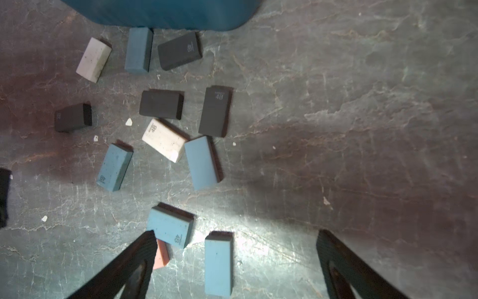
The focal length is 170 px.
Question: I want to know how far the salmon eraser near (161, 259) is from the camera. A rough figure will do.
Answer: 16 cm.

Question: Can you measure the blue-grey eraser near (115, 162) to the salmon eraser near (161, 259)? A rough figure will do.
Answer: 11 cm.

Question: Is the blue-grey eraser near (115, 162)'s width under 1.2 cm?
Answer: No.

